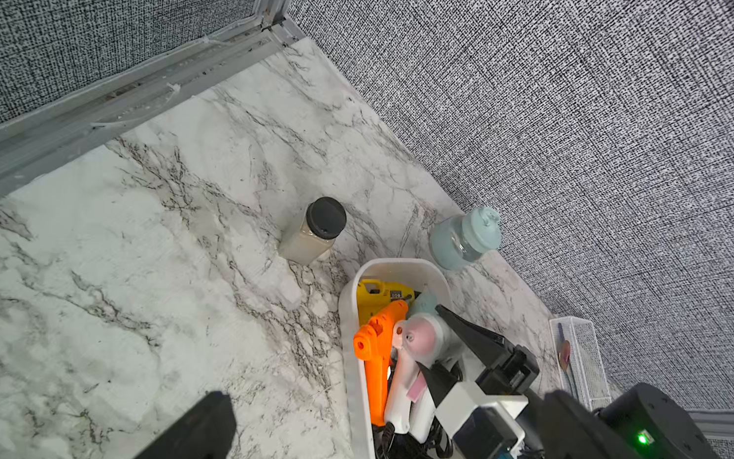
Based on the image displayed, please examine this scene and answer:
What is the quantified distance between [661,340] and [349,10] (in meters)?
0.851

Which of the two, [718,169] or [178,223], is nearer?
[178,223]

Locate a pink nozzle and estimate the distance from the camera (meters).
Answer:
(420,334), 0.329 meters

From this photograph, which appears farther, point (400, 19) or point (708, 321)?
point (708, 321)

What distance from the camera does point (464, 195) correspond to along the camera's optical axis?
657mm

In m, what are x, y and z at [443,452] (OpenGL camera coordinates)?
(0.087, -0.237, -0.380)

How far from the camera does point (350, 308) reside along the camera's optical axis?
1.298ft

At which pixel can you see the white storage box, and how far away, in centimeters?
(352, 377), 38.5 centimeters

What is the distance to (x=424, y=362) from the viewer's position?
0.326 meters

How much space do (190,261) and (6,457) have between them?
18.4 cm

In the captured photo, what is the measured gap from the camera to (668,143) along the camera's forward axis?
18.06 inches

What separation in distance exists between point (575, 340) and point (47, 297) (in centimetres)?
79.9

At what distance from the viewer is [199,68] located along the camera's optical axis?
1.576 feet

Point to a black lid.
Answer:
(315,234)

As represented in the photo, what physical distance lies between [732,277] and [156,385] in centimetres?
83.4

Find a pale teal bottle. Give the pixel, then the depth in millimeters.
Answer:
(462, 239), 511 millimeters

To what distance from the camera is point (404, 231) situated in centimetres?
55.3

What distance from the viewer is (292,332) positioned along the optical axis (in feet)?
1.329

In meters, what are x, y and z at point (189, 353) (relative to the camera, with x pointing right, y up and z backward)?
(-0.178, -0.117, -0.346)

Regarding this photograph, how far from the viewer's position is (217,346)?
1.183 feet

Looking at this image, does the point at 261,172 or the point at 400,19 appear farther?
the point at 400,19
